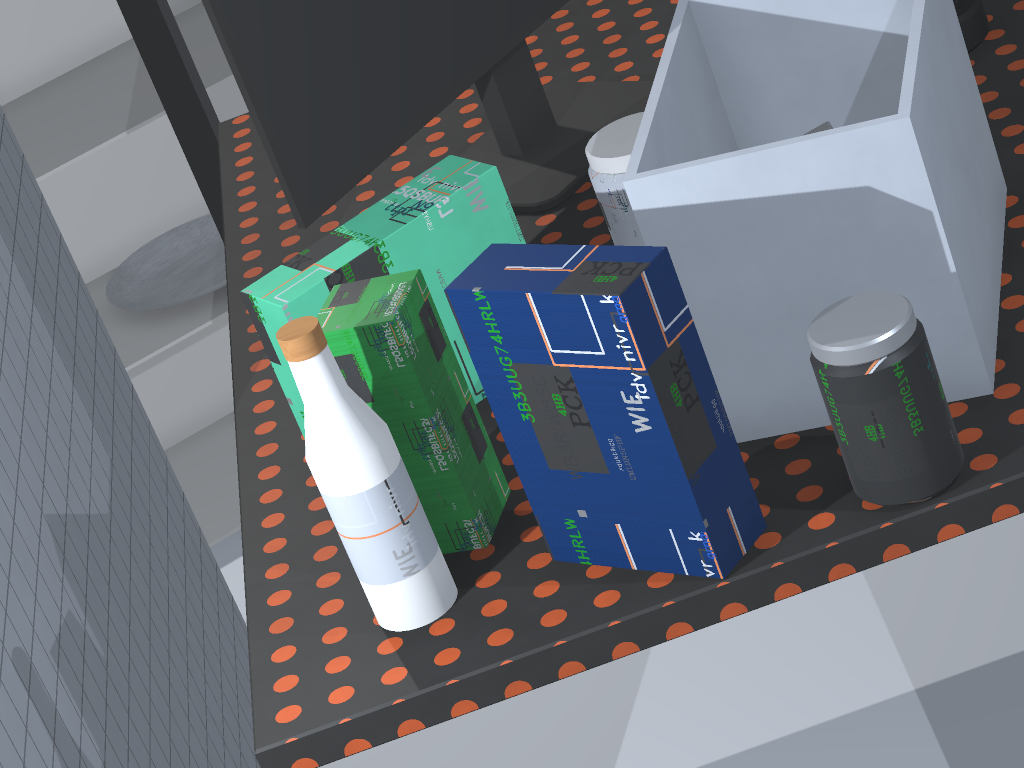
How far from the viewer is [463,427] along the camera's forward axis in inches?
78.12

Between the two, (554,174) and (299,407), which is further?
(554,174)

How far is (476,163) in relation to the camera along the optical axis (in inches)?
84.96

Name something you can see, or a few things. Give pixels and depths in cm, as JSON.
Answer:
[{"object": "bottle", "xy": [366, 489], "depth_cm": 187.9}, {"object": "box", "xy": [608, 406], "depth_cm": 181.8}]

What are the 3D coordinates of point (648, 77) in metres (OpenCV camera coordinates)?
(0.127, -0.286, 2.612)

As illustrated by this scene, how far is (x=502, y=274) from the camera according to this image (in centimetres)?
183.2

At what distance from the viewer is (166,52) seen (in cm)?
323.0

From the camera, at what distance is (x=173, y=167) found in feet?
12.668

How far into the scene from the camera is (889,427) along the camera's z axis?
1.819 m

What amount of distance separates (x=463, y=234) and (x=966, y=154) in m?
0.385

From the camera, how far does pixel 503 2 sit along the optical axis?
2483 mm

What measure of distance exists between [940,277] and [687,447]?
0.225 m

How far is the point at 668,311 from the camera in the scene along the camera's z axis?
70.54 inches

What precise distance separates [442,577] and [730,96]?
484mm

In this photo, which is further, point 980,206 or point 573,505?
point 980,206

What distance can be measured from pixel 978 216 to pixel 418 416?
1.428ft

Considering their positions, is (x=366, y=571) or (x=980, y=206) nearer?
(x=366, y=571)

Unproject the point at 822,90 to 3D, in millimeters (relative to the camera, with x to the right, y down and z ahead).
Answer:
(239, -226, 2160)
